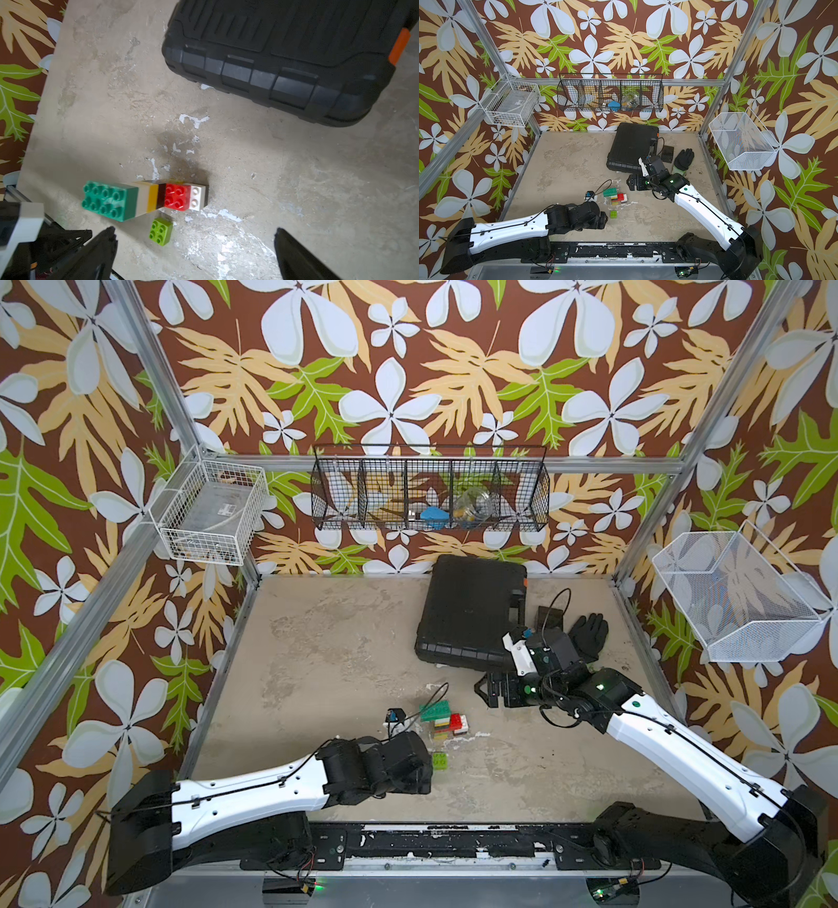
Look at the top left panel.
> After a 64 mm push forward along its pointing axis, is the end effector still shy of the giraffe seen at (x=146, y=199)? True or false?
True
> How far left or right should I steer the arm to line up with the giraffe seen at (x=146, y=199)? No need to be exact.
Left by 6 cm
